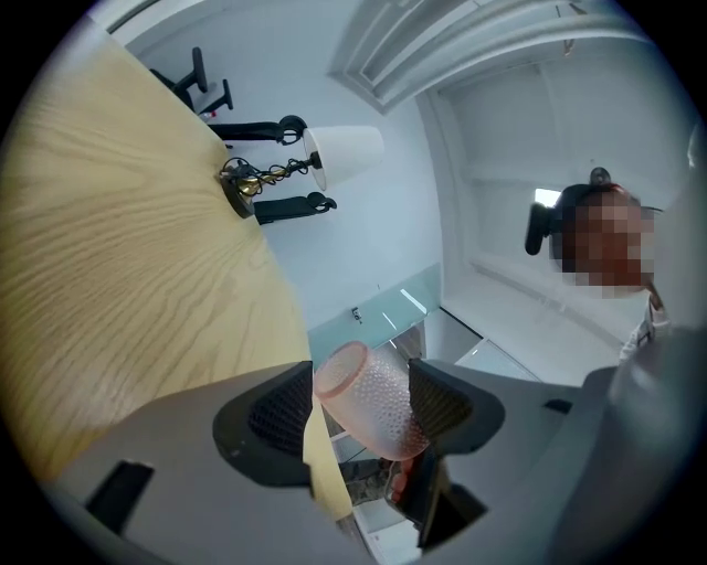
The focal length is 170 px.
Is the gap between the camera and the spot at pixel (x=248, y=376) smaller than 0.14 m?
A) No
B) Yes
B) Yes
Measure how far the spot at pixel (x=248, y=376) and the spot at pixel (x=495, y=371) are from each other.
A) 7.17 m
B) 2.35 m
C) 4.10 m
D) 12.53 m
B) 2.35 m
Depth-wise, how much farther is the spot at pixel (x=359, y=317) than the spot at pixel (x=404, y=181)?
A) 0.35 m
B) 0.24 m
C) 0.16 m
A) 0.35 m
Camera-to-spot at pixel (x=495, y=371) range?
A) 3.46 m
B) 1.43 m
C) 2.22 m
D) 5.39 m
B) 1.43 m
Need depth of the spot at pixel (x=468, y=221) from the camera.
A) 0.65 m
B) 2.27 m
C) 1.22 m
B) 2.27 m
